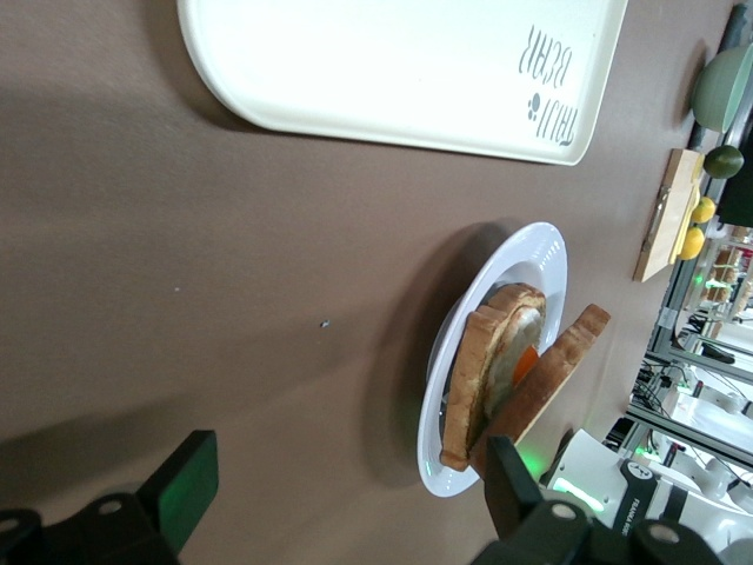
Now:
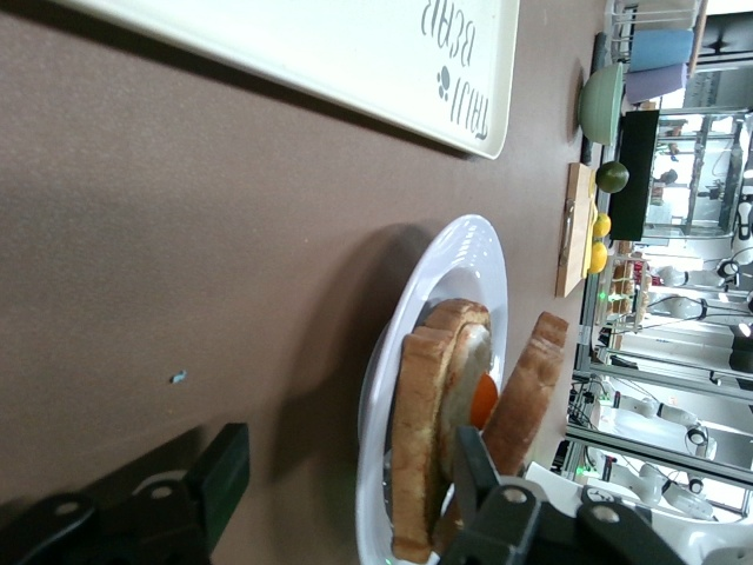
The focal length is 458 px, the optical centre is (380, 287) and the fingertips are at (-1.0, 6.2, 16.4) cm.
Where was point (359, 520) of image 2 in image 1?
[420, 435]
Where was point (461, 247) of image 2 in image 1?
[528, 247]
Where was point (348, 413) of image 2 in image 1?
[422, 358]
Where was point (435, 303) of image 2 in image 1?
[501, 284]
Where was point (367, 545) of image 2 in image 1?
[423, 453]
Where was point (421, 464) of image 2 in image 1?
[469, 403]
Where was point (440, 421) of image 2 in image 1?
[488, 376]
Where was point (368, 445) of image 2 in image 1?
[433, 384]
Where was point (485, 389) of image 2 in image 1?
[528, 357]
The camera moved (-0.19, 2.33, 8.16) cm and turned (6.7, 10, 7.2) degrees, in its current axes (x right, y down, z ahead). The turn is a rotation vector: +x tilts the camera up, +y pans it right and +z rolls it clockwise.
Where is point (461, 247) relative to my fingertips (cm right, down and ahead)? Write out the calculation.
In image 1: (528, 247)
Lens distortion: small
Corrected for the turn = (528, 247) rotated by (-6.7, -10, -7.2) degrees = (441, 289)
Shift in y = 289 - 247 = 42 px
Pixels from centre = 289 - 287 = 2 px
Depth = (focal length · move down - pixels from centre · move ahead) / shift = (458 · 2.33 - 2 · 8.16) / 42 = (1067.14 - 16.32) / 42 = 1050.82 / 42 = 25.0 cm
Right of the camera = (x - centre x) · depth / focal length = (461 - 380) · 25.0 / 458 = 4.4 cm
Down from the camera = (y - centre y) · depth / focal length = (247 - 287) · 25.0 / 458 = -2.2 cm
From the fingertips = (right, down, depth) - fingertips = (4.4, -2.2, 25.0) - (-1.0, 6.2, 16.4) = (5.4, -8.4, 8.6) cm
If I closed now, would that point be between the fingertips? no
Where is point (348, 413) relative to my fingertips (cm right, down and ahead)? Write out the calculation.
In image 1: (422, 358)
Lens distortion: small
Corrected for the turn = (422, 358) rotated by (-6.7, -10, -7.2) degrees = (354, 413)
Shift in x = 354 - 348 = 6 px, too small to triangulate
Estimated depth ≈ 23.3 cm
Right of the camera = (x - centre x) · depth / focal length = (348 - 380) · 23.3 / 458 = -1.6 cm
Down from the camera = (y - centre y) · depth / focal length = (413 - 287) · 23.3 / 458 = 6.4 cm
From the fingertips = (right, down, depth) - fingertips = (-1.6, 6.4, 23.3) - (-1.0, 6.2, 16.4) = (-0.6, 0.2, 6.9) cm
If I closed now, would that point be between the fingertips? no
